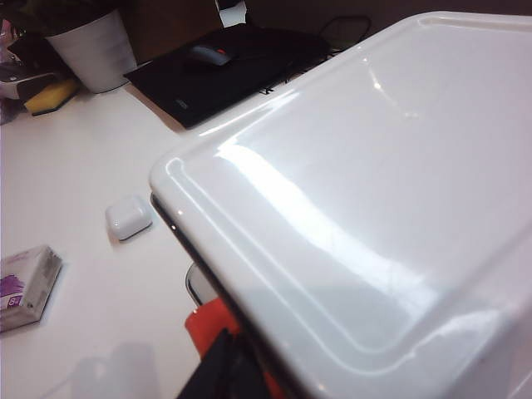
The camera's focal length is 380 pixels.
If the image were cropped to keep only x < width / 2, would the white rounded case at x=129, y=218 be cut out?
no
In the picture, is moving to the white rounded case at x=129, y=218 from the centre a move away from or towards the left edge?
towards
